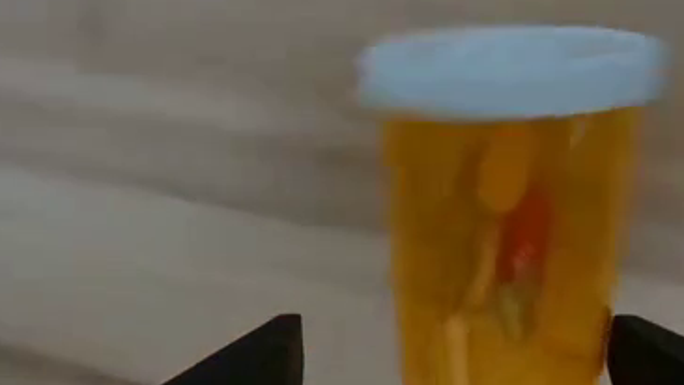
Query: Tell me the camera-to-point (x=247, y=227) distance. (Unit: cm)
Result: 13.7cm
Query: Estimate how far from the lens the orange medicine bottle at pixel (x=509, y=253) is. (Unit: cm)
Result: 10.6cm
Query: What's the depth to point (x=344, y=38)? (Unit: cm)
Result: 12.0cm
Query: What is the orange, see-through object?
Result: A pill bottle
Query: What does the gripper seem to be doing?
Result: It seems to be picking up or holding an orange container with a lid.
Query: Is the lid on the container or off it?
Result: The lid is on the container.
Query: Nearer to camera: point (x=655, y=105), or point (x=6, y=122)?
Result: point (x=655, y=105)
